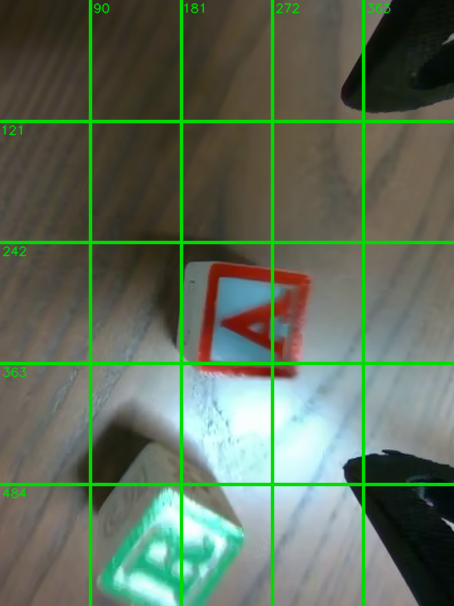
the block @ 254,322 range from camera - 4 inches.
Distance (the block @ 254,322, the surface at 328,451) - 3 inches.
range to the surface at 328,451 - 6 inches.
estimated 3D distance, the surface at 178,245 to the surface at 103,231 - 1 inch.
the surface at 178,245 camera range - 5 inches.
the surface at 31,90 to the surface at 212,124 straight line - 2 inches.
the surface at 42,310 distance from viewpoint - 5 inches.
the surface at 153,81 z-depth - 5 inches.
